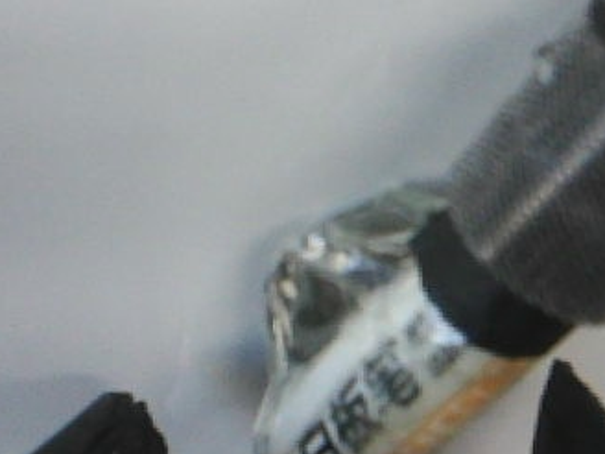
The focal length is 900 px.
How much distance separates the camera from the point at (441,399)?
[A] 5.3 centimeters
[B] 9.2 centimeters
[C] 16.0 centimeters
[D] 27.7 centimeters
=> B
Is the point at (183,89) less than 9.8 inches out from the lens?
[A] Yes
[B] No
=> A
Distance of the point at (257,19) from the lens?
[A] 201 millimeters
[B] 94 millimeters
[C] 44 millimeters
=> B
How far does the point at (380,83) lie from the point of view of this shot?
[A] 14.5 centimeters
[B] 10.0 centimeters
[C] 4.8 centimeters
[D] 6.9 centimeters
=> B
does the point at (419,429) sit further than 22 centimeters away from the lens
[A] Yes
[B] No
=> B
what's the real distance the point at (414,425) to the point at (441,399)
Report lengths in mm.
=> 5 millimeters
